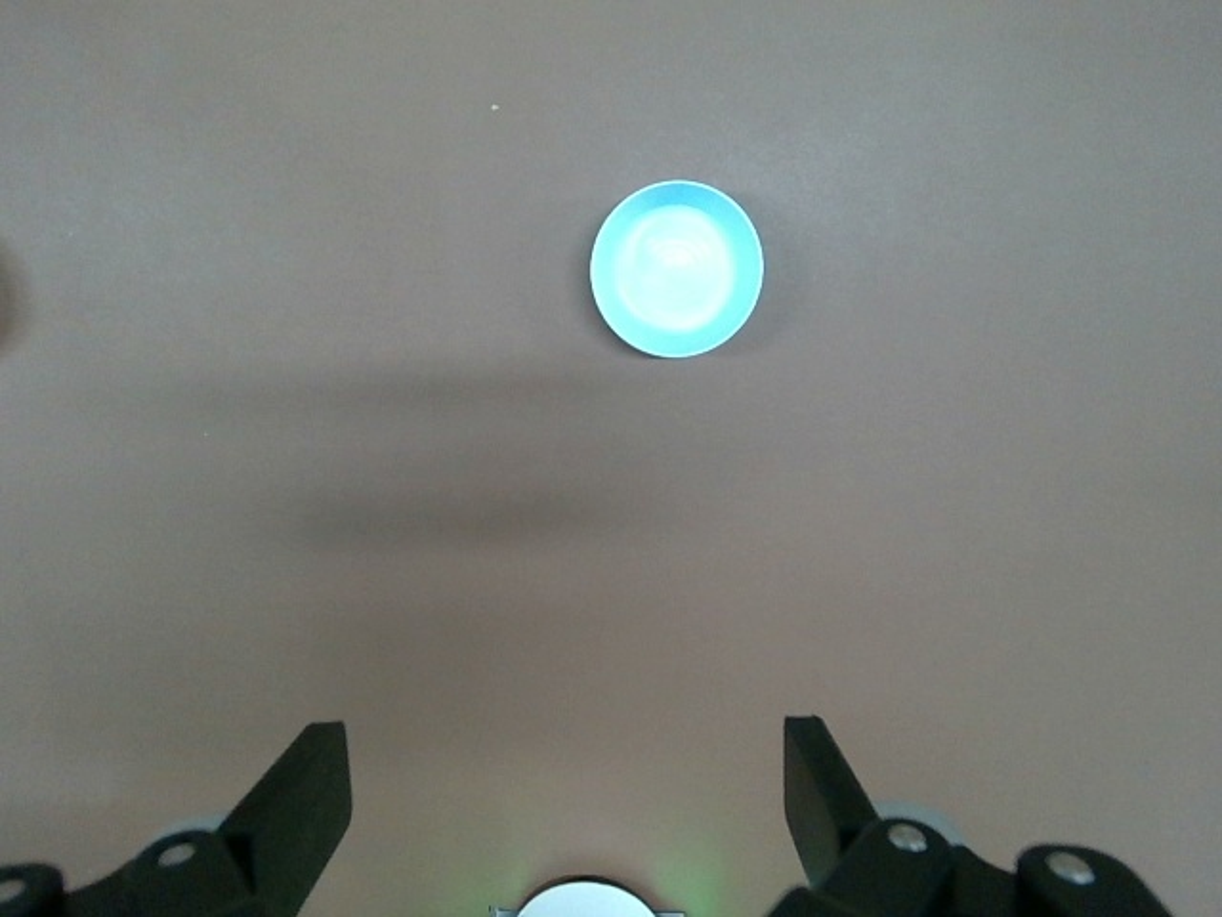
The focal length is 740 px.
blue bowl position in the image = [678, 268]
